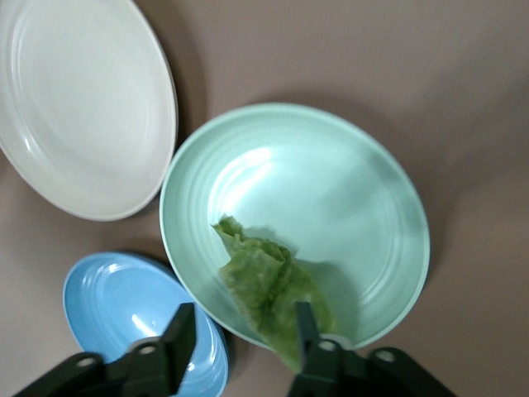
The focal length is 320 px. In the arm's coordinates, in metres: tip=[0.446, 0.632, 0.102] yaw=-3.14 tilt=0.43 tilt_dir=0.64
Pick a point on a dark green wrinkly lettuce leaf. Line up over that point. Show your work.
Dark green wrinkly lettuce leaf: pixel (265, 281)
Where the gripper would land: (293, 236)
Gap right in the image ≈ -0.015 m
Gap up in the image ≈ -0.030 m
Image right, in the arm's axes = (cos(yaw), sin(yaw)) = (cos(-3.14), sin(-3.14)) = (-1.000, -0.002)
Image up, in the arm's axes = (-sin(yaw), cos(yaw)) = (0.002, -1.000)
Move = gap right × image right + gap up × image up = -0.015 × (-1.000, -0.002) + (-0.030) × (0.002, -1.000) = (0.015, 0.030) m
Target = tip + move = (0.446, 0.632) + (0.015, 0.030) = (0.461, 0.662) m
Distance to move = √(0.015² + 0.030²) = 0.034 m
Lined up before the move (within 0.02 m)? 0.034 ≥ 0.02, so no
